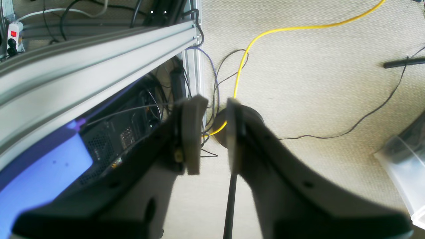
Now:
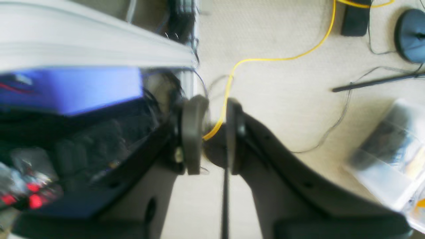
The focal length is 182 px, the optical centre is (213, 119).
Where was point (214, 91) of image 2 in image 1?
[224, 69]
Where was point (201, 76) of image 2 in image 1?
[208, 52]
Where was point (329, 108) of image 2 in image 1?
[374, 88]
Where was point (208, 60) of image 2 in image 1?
[216, 30]
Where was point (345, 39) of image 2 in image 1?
out of view
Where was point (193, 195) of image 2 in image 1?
[206, 173]
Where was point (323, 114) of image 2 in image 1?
[363, 96]
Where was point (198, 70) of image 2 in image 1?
[203, 45]
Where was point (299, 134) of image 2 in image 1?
[328, 118]
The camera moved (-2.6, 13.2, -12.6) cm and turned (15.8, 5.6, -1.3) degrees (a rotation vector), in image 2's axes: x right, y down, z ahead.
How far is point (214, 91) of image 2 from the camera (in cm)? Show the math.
Match in image 1: (224, 69)
Lens distortion: small
With the camera's turn undone = (224, 69) rotated by (-15.8, -5.6, 1.3) degrees = (207, 121)
Disparity in y = 121 − 91 = 30 px
Pixels from centre = 121 − 119 = 2 px
Depth = (focal length × move down − pixels from centre × move ahead) ÷ disparity = (182 × 13.2 − 2 × (-12.6)) ÷ 30 = (2402.4 − (-25.2)) ÷ 30 = 2427.6 ÷ 30 = 80.9 cm
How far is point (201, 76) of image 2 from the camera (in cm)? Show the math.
Match in image 1: (208, 52)
Lens distortion: small
With the camera's turn undone = (208, 52) rotated by (-15.8, -5.6, 1.3) degrees = (192, 104)
Disparity in y = 104 − 76 = 28 px
Pixels from centre = 104 − 119 = -15 px
Depth = (focal length × move down − pixels from centre × move ahead) ÷ disparity = (182 × 13.2 − (-15) × (-12.6)) ÷ 28 = (2402.4 − 189) ÷ 28 = 2213.4 ÷ 28 = 79.0 cm
